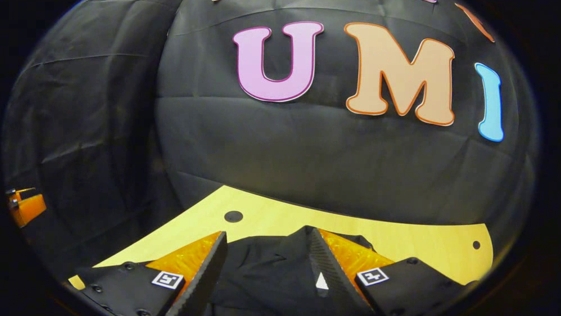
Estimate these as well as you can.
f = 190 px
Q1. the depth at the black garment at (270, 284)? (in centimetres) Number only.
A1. 27.9

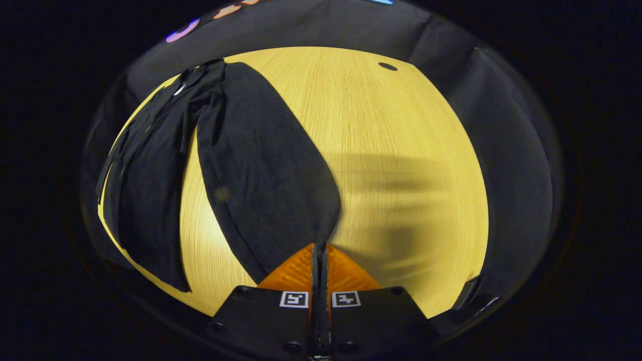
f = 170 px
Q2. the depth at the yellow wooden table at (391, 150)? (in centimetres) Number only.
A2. 20.0

